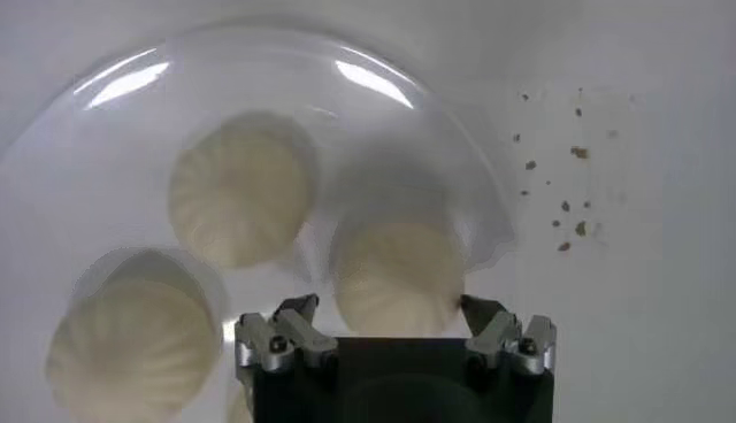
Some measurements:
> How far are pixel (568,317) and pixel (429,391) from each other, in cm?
About 18.4cm.
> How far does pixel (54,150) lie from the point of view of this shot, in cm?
About 21.0cm.
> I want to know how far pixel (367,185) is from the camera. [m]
About 0.244m.
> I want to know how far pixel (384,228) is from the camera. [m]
About 0.244m.
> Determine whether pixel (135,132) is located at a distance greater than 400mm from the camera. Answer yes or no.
No.
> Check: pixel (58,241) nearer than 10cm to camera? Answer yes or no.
No.
